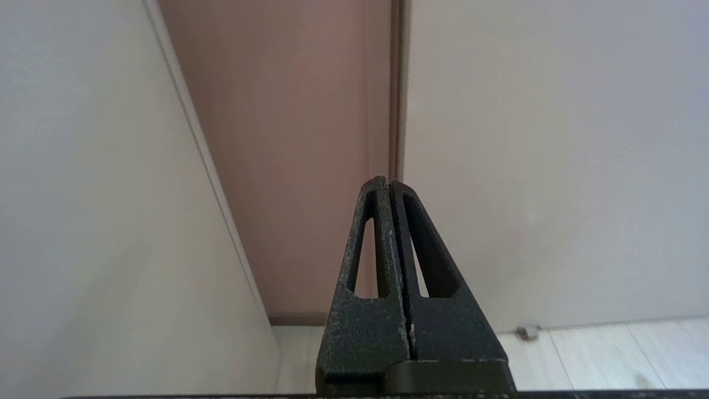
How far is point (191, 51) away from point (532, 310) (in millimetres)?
823

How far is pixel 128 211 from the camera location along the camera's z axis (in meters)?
0.341

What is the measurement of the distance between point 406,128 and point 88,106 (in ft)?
1.207

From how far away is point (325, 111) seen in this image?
22.53 inches

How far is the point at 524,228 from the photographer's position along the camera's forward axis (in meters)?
0.627

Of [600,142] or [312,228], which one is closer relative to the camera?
[600,142]

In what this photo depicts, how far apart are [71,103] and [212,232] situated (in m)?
0.269

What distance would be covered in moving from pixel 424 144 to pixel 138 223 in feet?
1.225

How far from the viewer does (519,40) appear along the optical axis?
434mm

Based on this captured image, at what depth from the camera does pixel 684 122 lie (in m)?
0.504

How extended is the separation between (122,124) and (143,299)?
0.172 metres

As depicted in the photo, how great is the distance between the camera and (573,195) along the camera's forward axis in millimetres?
582

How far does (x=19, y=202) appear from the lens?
0.238m

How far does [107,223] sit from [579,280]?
2.640ft

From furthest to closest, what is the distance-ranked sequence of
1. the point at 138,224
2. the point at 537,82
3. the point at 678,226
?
the point at 678,226
the point at 537,82
the point at 138,224

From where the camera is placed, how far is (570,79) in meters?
0.463

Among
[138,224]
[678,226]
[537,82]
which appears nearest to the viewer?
[138,224]

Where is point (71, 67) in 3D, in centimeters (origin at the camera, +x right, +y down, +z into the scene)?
(-22.2, -10.7, 28.2)

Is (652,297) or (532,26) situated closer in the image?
(532,26)

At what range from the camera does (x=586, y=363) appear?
788mm

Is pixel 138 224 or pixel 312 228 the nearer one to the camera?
pixel 138 224

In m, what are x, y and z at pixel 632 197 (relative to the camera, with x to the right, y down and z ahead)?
(0.460, -0.011, 0.589)

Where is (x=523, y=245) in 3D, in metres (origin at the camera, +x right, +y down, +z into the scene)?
(0.310, 0.076, 0.656)
